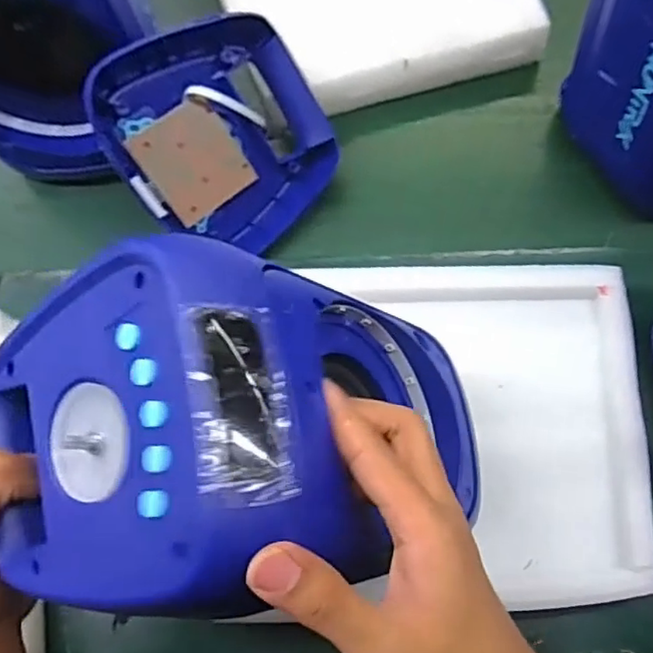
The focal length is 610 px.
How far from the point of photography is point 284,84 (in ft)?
2.02

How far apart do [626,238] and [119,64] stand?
0.47 metres

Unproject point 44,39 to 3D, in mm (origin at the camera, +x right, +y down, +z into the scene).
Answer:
(-214, -218, 626)

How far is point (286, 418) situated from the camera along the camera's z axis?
259 millimetres

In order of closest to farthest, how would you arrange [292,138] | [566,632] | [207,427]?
[207,427], [566,632], [292,138]

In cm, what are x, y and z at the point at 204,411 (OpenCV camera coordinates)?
(-4.3, 3.5, 24.3)

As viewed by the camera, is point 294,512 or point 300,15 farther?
point 300,15

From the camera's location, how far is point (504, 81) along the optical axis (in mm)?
685

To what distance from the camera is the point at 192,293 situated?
26.5 cm

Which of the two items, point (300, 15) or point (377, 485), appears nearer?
point (377, 485)

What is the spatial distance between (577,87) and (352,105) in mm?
219

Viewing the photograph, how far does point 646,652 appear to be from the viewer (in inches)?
16.68

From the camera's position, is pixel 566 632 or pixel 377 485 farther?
pixel 566 632

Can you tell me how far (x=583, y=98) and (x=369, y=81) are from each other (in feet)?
0.68

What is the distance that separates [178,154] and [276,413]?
1.270 ft

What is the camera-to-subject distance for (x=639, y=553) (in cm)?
42.9

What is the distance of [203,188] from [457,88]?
0.29 m

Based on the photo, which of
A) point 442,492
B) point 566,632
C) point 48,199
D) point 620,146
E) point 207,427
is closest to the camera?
point 207,427

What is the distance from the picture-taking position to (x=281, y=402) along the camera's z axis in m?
0.26

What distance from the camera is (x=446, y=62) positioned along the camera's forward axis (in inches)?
26.08

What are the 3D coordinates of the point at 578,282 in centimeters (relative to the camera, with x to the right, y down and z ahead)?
(22.9, -3.8, 53.1)

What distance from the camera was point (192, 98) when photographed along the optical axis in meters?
0.59

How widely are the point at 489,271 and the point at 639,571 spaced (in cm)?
29.8
